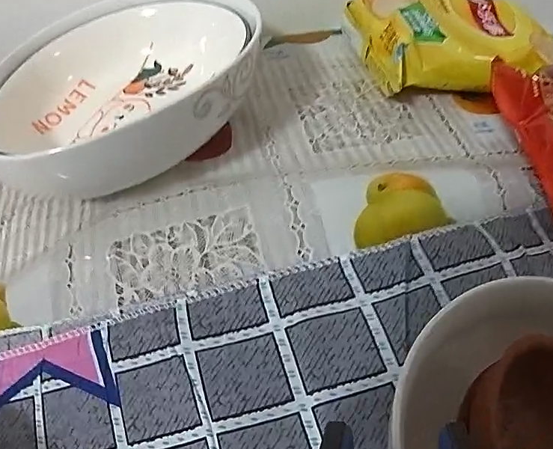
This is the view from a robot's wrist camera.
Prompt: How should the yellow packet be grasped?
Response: Gently, without crushing or tearing it

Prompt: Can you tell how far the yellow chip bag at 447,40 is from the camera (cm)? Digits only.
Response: 29.2

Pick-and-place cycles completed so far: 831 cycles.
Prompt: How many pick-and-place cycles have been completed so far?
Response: A total of 831 cycles have been completed so far.

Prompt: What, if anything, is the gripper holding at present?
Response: The gripper does not appear to be holding anything.

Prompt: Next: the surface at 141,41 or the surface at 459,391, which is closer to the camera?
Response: surface at 459,391

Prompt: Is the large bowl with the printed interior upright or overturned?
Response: Upright

